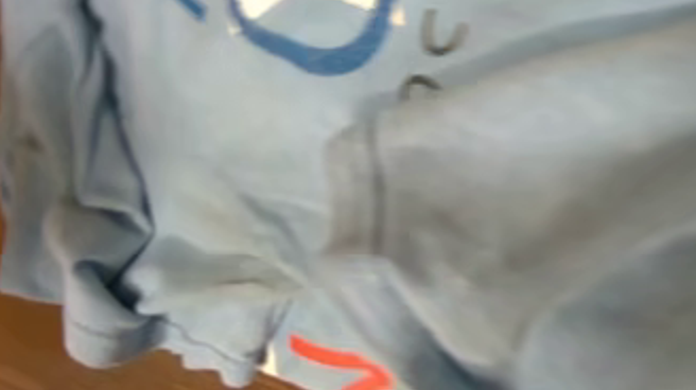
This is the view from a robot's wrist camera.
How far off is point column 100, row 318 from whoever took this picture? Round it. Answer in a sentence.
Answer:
It's roughly 30 cm from the lens.
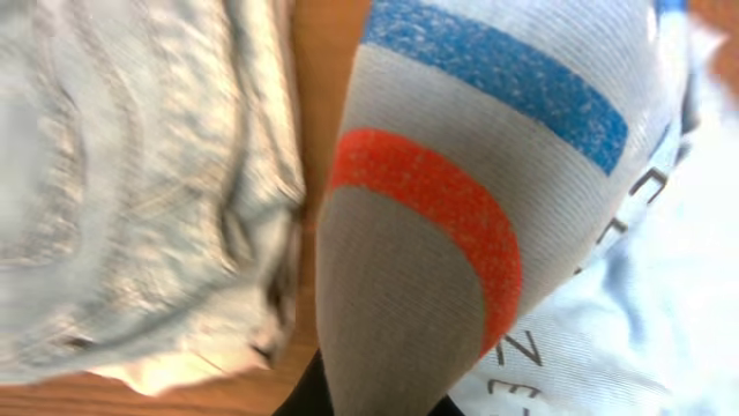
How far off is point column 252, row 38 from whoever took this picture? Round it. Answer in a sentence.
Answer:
It's roughly 18 cm from the lens.
